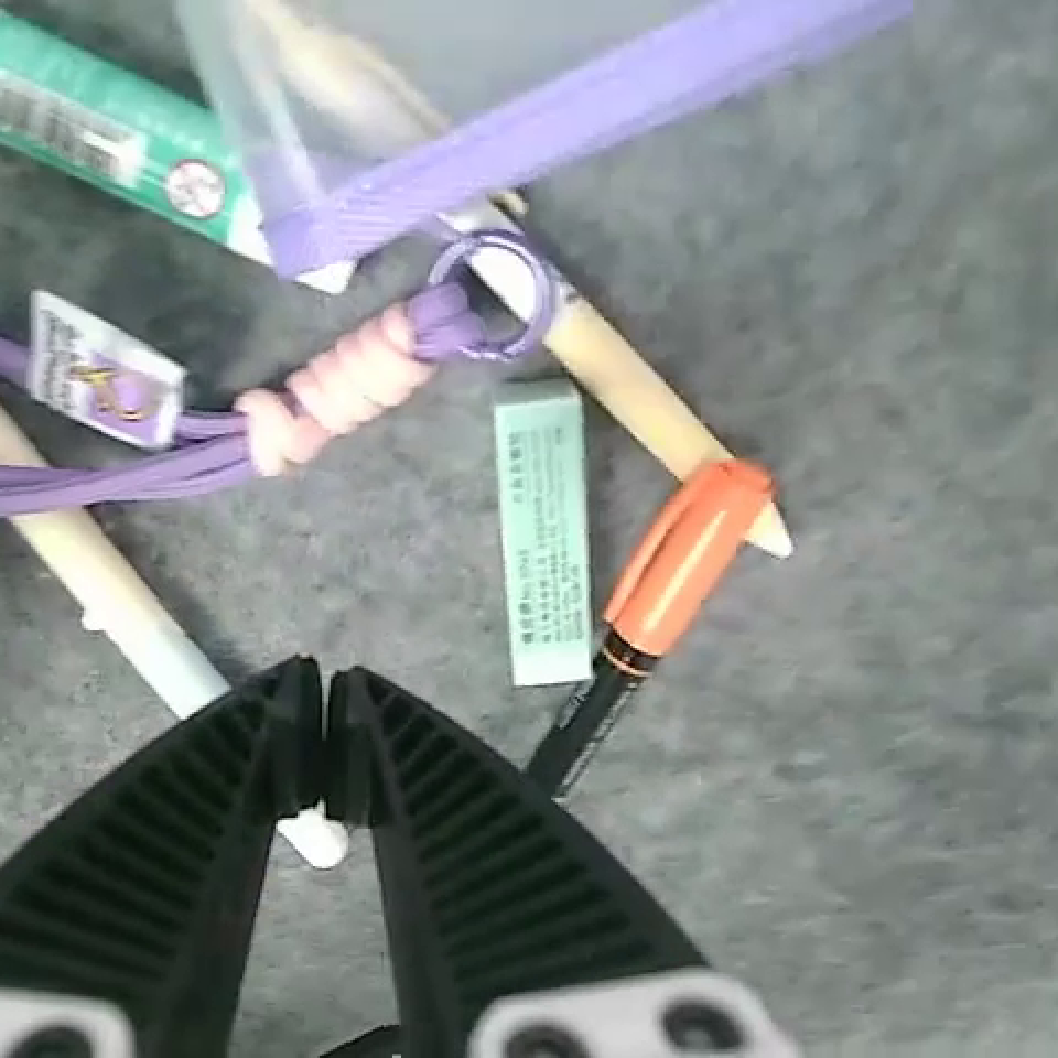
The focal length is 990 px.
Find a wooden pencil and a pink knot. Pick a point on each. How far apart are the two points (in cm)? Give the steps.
Wooden pencil: pixel (627, 397), depth ≈ 18.8 cm
Pink knot: pixel (342, 386), depth ≈ 18.3 cm
Offset across the image ≈ 5.4 cm
Depth offset = 18.8 - 18.3 = 0.5 cm
Total distance = √(offset across the image² + depth offset²) = √(5.4² + 0.5²) = 5.4 cm
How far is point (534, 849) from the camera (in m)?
0.089
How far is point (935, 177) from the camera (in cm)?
18.3
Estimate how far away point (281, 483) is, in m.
0.204
